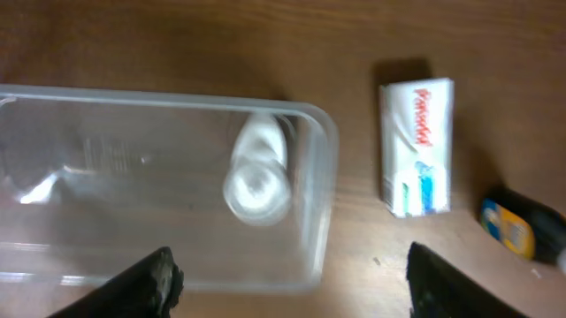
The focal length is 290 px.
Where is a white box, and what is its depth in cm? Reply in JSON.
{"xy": [416, 101], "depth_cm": 24.1}
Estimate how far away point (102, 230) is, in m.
0.30
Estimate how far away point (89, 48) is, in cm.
25.5
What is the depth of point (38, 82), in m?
0.26
